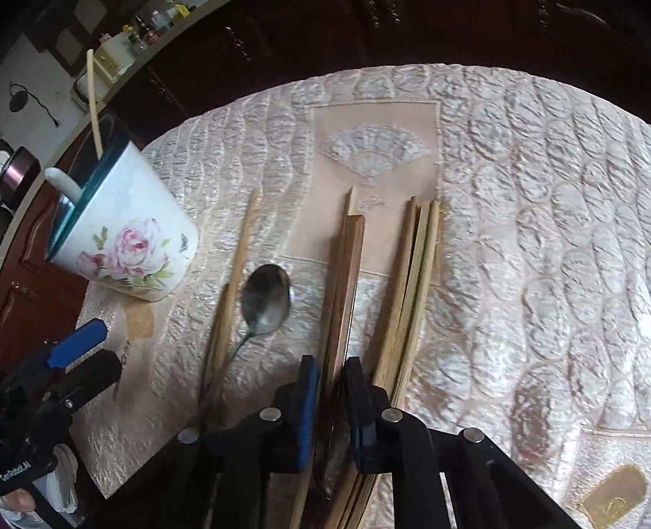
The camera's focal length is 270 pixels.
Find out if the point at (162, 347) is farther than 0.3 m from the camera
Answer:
no
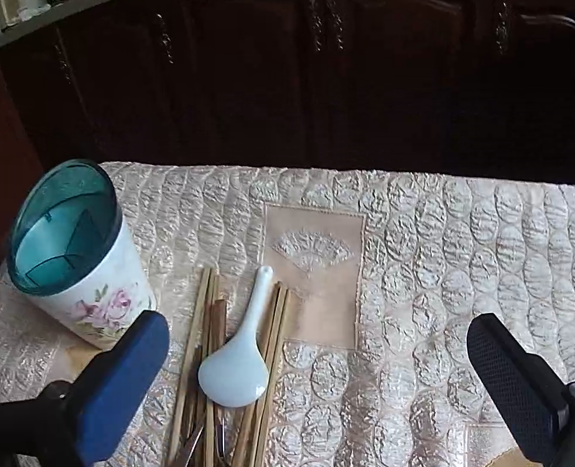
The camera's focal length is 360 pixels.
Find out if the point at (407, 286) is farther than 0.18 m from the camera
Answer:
yes
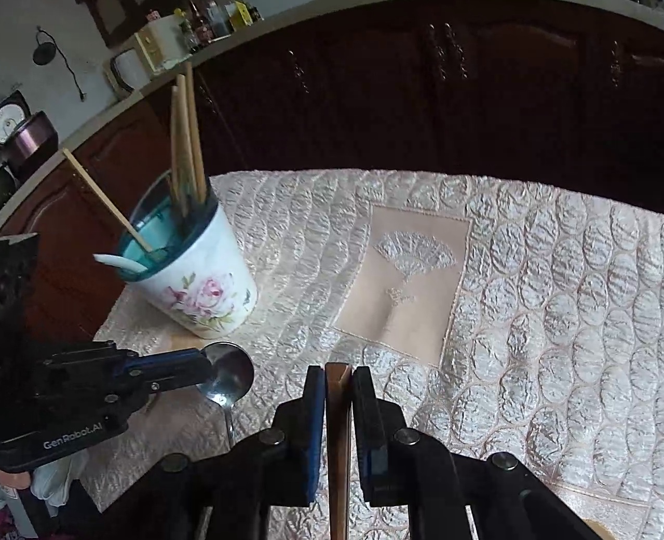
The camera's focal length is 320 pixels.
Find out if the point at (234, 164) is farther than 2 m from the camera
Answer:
no
